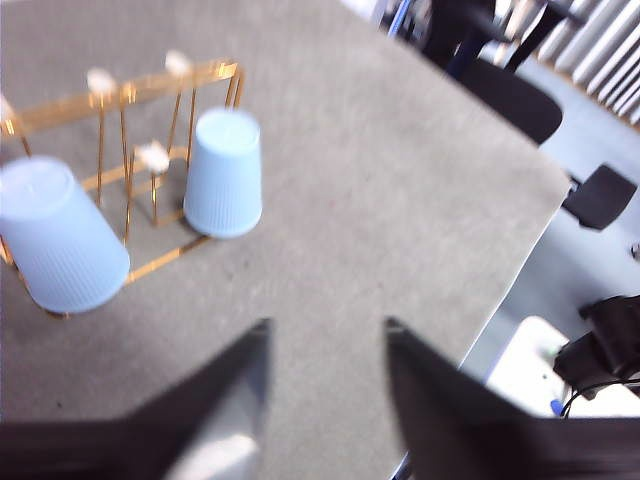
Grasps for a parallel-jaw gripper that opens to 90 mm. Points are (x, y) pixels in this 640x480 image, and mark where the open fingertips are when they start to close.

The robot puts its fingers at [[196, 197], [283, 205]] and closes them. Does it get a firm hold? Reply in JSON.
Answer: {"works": false, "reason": "misses"}

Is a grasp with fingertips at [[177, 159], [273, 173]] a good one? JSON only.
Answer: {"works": true}

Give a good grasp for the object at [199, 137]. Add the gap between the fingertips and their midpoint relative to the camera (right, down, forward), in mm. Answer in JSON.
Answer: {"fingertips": [[189, 129], [264, 178]], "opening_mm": 87, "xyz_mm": [-96, -83, 434]}

